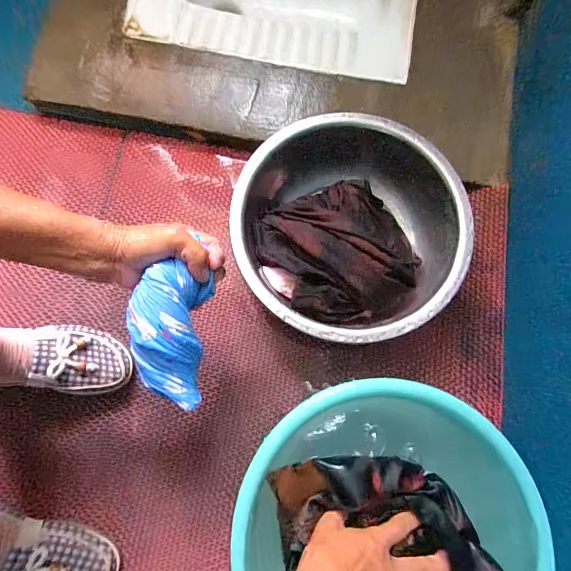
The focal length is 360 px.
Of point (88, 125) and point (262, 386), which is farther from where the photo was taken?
point (88, 125)

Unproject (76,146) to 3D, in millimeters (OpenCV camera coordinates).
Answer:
(-360, -240, 622)

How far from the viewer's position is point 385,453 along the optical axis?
39.1cm

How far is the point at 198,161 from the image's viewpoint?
606 mm

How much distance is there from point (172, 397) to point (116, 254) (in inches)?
5.77

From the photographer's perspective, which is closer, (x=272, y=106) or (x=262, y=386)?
(x=262, y=386)

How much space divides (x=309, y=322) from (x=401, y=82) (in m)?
0.44

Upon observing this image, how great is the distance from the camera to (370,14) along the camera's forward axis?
2.280 ft

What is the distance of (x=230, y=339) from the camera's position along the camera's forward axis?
1.794ft

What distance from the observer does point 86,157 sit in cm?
62.2

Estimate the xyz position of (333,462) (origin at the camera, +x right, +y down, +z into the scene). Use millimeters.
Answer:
(52, 191, 382)

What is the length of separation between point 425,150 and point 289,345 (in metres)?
0.35

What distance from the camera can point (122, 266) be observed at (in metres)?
0.35

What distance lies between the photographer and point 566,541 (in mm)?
426

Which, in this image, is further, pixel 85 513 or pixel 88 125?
pixel 88 125

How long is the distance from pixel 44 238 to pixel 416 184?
1.622ft

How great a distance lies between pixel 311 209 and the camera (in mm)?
496

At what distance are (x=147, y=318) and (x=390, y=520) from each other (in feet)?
1.07

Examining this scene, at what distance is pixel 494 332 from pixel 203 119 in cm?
56.4

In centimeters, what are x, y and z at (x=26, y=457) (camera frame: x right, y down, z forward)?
(-36.3, 24.2, 50.3)

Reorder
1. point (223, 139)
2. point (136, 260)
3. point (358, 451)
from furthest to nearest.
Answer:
point (223, 139)
point (358, 451)
point (136, 260)

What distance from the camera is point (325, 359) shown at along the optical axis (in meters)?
0.54

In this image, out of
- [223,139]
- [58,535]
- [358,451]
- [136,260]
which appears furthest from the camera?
[223,139]
